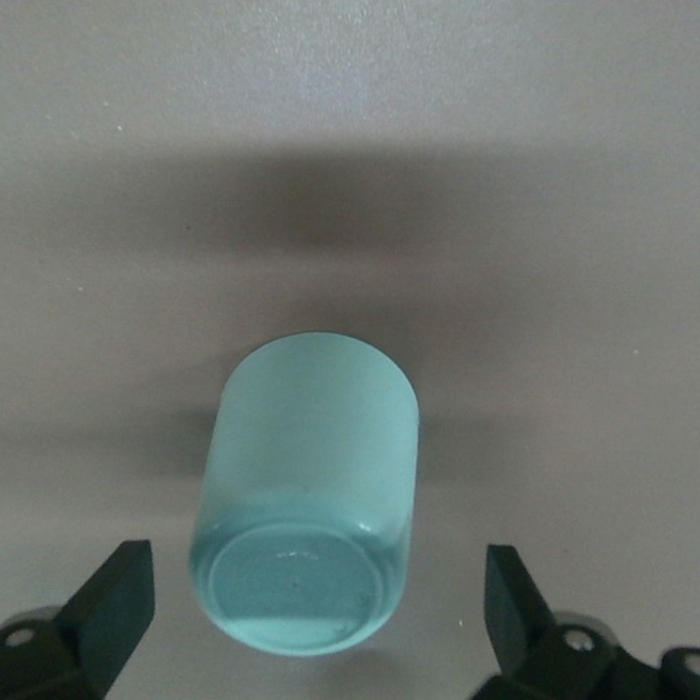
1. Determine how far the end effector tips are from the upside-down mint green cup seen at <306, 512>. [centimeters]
4.2 centimeters.
